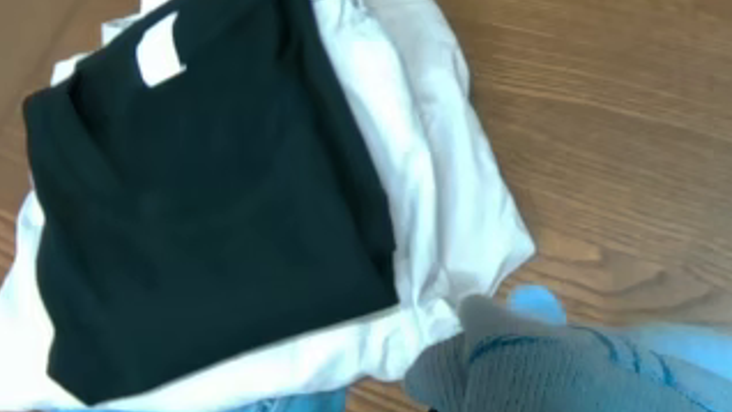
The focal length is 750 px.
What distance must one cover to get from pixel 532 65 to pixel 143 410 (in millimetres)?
313

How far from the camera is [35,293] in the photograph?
47.1 centimetres

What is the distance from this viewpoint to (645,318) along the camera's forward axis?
41.3 centimetres

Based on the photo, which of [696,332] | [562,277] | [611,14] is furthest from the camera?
[611,14]

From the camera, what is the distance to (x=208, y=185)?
1.330 ft

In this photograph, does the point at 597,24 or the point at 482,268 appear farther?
the point at 597,24

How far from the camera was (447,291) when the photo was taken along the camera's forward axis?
41.7 cm

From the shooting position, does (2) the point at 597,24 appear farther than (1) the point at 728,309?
Yes

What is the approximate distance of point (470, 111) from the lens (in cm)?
43.5

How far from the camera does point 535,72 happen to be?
1.594 ft

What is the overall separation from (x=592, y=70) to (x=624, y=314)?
0.161 meters

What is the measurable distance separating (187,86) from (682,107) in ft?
0.955

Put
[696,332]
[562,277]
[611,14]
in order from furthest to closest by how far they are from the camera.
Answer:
[611,14] → [562,277] → [696,332]

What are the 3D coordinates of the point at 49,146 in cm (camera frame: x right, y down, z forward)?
(-17.5, -3.5, 45.5)

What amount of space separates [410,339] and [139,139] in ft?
0.603

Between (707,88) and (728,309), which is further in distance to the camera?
(707,88)

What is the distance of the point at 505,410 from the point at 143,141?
37.6cm

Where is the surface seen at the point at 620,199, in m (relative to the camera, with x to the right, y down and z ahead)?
(0.155, -0.004, 0.440)

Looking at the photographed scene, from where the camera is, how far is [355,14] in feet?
1.394

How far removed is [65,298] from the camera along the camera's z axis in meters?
0.414

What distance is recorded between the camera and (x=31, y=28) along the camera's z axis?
2.043 ft

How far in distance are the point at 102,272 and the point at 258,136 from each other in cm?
10.6

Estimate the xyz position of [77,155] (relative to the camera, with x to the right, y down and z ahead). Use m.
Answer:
(-0.157, -0.029, 0.446)
